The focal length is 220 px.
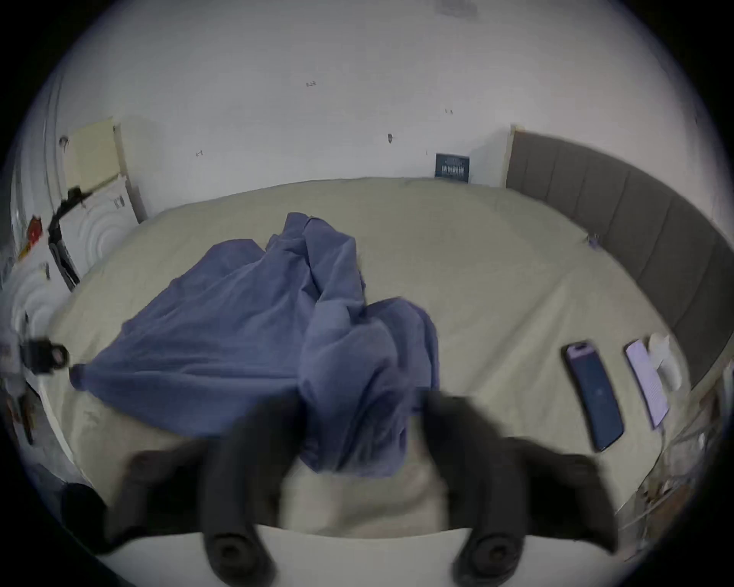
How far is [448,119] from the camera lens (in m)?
0.738

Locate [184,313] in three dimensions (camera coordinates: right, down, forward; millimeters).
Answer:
(-249, 27, 226)

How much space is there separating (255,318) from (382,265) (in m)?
0.196

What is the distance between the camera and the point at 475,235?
40.3cm

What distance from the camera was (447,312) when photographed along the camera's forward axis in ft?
0.840

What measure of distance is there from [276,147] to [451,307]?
103.7 centimetres

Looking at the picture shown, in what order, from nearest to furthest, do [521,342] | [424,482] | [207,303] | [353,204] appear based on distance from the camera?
[424,482] → [521,342] → [207,303] → [353,204]

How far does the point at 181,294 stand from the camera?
263mm

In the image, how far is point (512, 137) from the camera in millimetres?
694

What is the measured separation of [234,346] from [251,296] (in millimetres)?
65

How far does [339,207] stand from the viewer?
53.2cm

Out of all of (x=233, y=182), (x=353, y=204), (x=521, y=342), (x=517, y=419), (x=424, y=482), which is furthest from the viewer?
(x=233, y=182)

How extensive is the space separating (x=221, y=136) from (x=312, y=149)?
49.8 cm

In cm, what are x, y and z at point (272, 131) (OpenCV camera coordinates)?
(-43.4, -74.9, 75.4)

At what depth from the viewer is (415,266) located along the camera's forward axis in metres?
0.326

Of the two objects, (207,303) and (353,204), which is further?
(353,204)

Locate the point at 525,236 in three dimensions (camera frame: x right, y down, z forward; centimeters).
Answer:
(36.6, -13.3, 40.3)

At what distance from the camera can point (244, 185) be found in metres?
0.914

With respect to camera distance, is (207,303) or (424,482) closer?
(424,482)

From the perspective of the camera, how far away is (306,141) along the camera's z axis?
0.806 meters

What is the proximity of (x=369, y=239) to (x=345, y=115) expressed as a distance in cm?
77.0

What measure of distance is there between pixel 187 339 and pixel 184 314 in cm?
4.6

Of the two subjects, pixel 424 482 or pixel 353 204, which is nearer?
pixel 424 482
